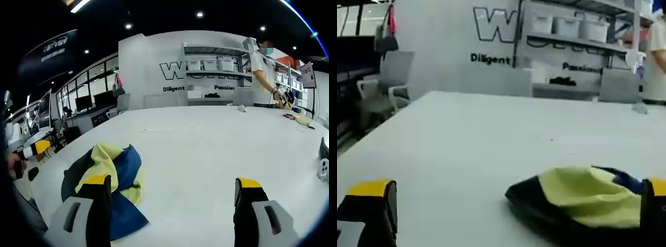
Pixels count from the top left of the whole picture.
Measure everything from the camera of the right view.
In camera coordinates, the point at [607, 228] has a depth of twenty centimetres.
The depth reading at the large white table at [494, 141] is fifty-two centimetres.
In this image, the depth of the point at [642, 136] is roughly fifty-nine centimetres.
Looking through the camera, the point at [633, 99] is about two hundred eight centimetres away.
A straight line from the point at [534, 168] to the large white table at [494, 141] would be fifteen centimetres long.
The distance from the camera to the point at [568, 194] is twenty-seven centimetres.
